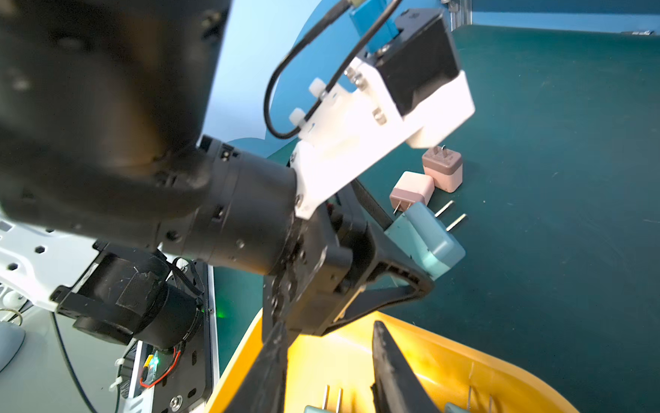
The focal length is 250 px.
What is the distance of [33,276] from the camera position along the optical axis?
21.6cm

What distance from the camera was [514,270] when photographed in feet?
0.822

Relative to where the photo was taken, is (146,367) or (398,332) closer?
(398,332)

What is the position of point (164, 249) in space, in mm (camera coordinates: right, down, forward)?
(-77, 18, 117)

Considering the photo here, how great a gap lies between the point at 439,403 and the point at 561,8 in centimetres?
63.4

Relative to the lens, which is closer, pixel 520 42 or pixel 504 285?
pixel 504 285

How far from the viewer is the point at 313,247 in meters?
0.112

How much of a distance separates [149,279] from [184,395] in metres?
0.128

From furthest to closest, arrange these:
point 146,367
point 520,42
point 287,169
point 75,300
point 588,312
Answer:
1. point 520,42
2. point 146,367
3. point 75,300
4. point 588,312
5. point 287,169

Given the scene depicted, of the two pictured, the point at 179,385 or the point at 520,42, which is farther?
the point at 520,42

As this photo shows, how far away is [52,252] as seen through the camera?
0.720ft

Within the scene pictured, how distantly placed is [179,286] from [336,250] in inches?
12.96

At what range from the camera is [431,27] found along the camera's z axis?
0.093 m

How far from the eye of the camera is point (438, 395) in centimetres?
21.0

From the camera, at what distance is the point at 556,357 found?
204 mm

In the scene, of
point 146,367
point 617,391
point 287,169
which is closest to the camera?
point 287,169

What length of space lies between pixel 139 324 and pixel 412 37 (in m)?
0.361

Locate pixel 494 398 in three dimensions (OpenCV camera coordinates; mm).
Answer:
(117, 128, 188)

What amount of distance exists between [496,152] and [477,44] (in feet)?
1.116

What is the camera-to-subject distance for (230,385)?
0.222m

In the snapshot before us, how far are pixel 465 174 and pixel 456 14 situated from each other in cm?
50.8

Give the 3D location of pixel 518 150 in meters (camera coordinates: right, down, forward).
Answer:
(0.246, -0.069, 0.335)

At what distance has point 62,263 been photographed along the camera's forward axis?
22.6cm
